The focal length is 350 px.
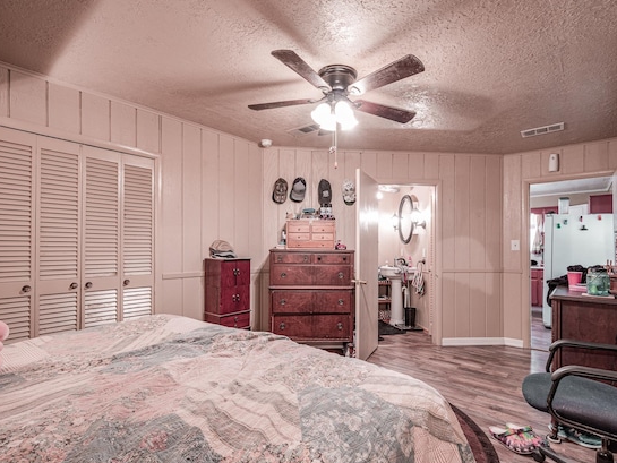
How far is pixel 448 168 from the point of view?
14.7 feet

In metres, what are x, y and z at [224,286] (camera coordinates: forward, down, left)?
(3.36, 0.53, 0.80)

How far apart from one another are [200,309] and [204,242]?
2.21 ft

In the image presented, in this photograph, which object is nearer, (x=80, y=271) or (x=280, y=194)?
(x=80, y=271)

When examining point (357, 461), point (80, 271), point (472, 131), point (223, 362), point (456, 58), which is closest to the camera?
point (357, 461)

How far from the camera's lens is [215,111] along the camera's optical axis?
3.18 meters

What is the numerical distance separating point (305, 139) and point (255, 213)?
1029mm

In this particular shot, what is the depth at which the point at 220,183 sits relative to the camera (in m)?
3.76

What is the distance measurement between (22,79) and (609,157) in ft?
17.8

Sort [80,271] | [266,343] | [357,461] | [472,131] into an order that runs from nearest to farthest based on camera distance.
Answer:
1. [357,461]
2. [266,343]
3. [80,271]
4. [472,131]

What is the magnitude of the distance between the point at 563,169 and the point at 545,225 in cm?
194

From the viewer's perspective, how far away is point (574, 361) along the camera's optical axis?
235cm

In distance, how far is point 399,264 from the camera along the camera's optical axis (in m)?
5.85

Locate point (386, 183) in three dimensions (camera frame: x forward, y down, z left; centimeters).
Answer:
(446, -60, -99)

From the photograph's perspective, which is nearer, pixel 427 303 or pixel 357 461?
pixel 357 461

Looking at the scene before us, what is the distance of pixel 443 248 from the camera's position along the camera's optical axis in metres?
4.49

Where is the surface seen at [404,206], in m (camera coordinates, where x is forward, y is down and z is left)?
(5.82, -0.41, -1.60)

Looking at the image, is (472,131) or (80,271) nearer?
(80,271)

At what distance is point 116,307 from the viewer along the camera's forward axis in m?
2.86

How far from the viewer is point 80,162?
2680mm

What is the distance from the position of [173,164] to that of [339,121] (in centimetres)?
182

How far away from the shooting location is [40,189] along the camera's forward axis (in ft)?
8.10

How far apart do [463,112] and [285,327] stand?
8.79 ft
